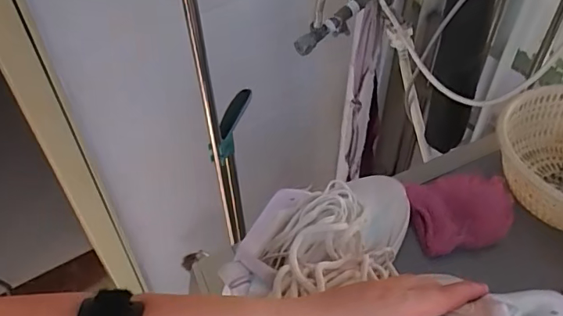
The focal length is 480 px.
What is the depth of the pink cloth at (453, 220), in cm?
58.5
